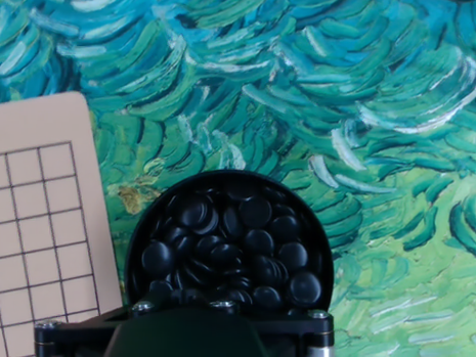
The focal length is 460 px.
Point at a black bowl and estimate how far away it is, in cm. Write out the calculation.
Location: (229, 240)
Endpoints: (134, 233), (329, 246)
Apparent span = √((329 − 134)² + (246 − 233)²) = 195 px
True span ≈ 12.4 cm
Depth = focal length × true span / apparent span = 460 × 12.4 / 195 = 29.3 cm
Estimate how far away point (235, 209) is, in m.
0.298
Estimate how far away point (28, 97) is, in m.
0.331
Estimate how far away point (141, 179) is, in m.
0.333
